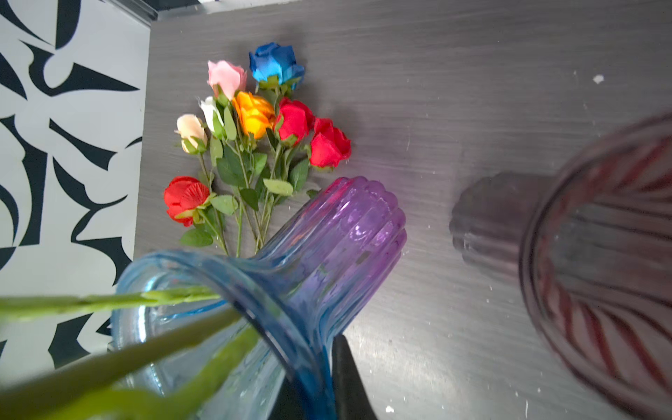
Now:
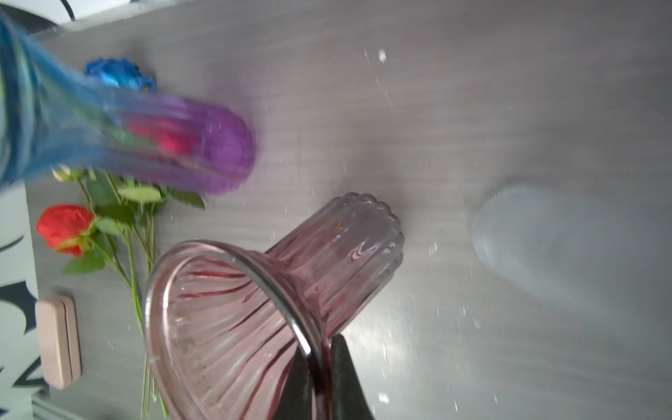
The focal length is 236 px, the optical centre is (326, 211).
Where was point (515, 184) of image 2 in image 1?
out of view
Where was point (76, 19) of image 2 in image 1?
[219, 1]
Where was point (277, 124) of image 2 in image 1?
[438, 135]
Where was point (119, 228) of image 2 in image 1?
[232, 208]
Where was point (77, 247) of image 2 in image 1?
[190, 218]
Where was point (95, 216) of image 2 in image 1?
[211, 192]
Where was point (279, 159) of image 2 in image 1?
[433, 172]
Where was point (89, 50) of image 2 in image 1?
[232, 31]
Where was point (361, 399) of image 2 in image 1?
on the gripper
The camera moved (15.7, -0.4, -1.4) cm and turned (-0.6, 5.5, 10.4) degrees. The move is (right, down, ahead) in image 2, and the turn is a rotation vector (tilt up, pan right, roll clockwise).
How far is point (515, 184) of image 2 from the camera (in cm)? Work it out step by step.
In image 1: out of view, so can't triangulate
Estimated depth ~ 24.0 cm
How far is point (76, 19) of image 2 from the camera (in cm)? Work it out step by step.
In image 1: (219, 1)
Lens distortion: small, but non-square pixels can throw off triangulation
Estimated depth ~ 41.8 cm
